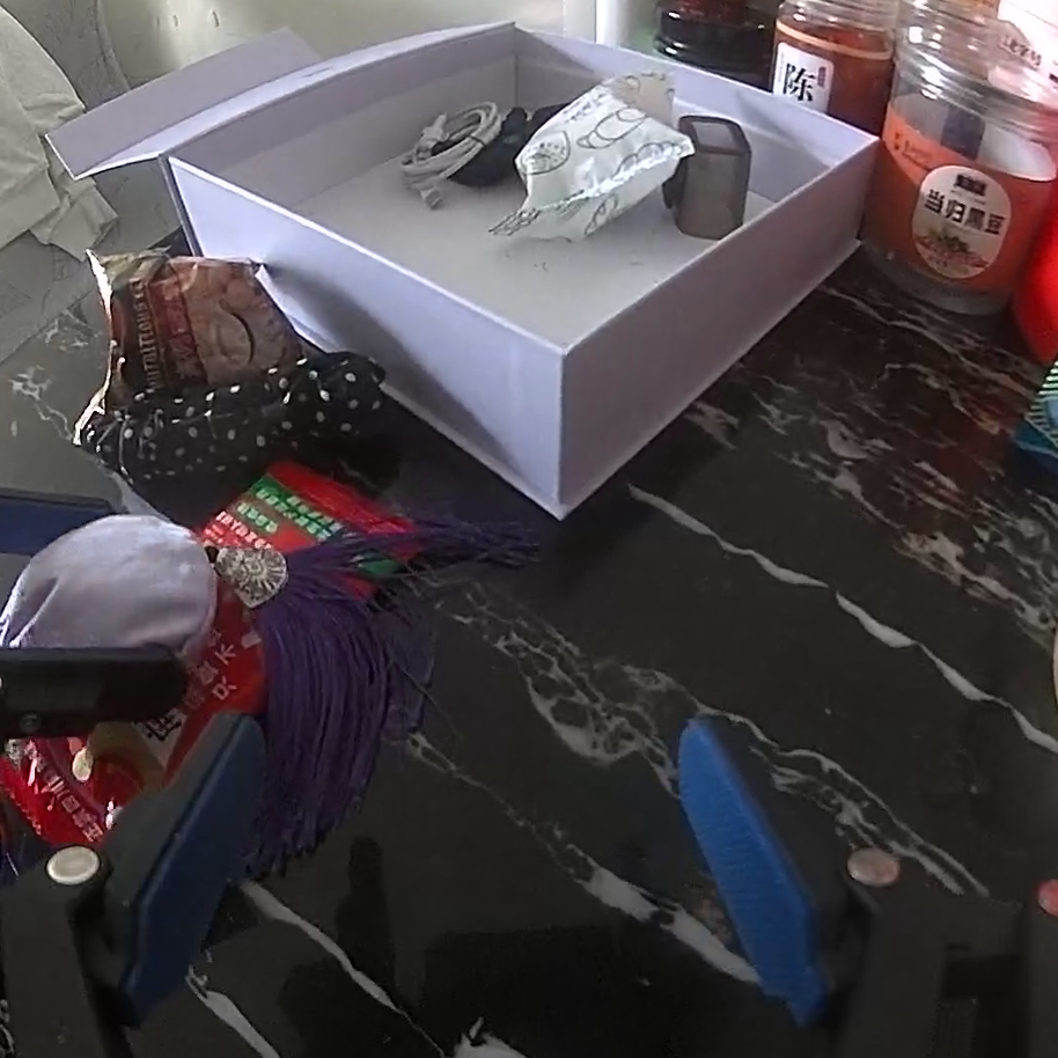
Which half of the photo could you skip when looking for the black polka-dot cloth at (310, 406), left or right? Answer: Right.
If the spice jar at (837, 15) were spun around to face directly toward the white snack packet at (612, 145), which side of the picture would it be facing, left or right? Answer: Left.
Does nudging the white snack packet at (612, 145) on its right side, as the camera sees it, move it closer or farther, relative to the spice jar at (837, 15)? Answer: Farther.
